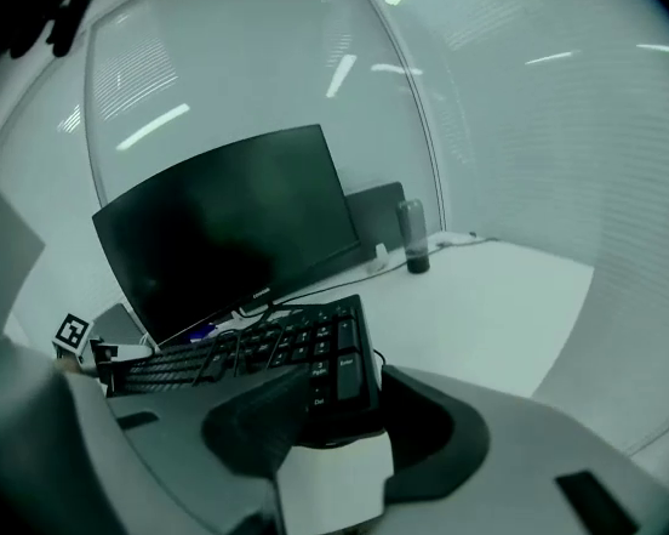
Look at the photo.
the spot at pixel x=428, y=163 range from camera = 0.670 meters.
camera-to-spot at pixel x=449, y=117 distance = 0.506 meters.
depth at the spot at pixel x=365, y=192 = 0.585 meters.
distance camera to the spot at pixel x=207, y=168 = 0.342 meters.
depth at the spot at pixel x=235, y=154 = 0.363 meters.
the spot at pixel x=273, y=149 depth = 0.397 meters.
camera range to the spot at pixel x=428, y=131 = 0.614 meters.
